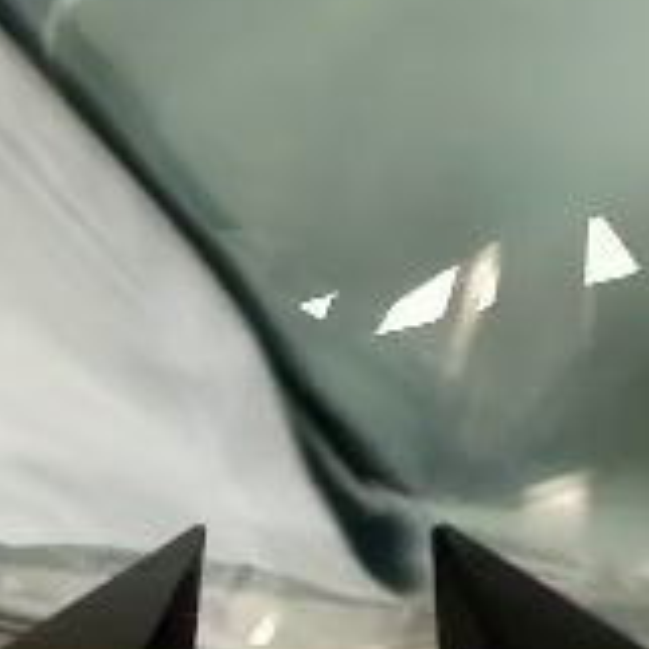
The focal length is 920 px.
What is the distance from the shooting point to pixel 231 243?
0.509 feet

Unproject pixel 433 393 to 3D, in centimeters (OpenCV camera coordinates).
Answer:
(1.9, 1.2, 16.1)

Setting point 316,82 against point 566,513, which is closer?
point 316,82

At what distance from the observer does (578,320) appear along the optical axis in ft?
0.43

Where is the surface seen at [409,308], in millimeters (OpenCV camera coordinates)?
(13, -3, 147)

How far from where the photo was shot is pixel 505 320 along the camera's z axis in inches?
5.44

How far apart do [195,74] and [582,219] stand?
0.06 meters

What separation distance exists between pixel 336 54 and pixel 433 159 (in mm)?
18

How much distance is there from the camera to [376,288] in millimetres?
147

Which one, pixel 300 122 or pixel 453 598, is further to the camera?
pixel 453 598

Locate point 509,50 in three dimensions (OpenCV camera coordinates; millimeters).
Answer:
(20, -30, 104)

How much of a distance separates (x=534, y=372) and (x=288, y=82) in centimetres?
5.8

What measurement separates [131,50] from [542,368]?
0.08 m

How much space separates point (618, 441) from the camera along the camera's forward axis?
0.484 ft

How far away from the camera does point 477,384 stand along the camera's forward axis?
15.3cm

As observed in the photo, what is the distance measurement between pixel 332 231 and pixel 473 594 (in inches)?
2.71

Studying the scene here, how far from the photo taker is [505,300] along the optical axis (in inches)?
5.30

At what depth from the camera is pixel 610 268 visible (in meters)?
0.12

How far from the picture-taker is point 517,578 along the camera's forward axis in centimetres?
16.2

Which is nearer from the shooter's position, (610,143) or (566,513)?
(610,143)
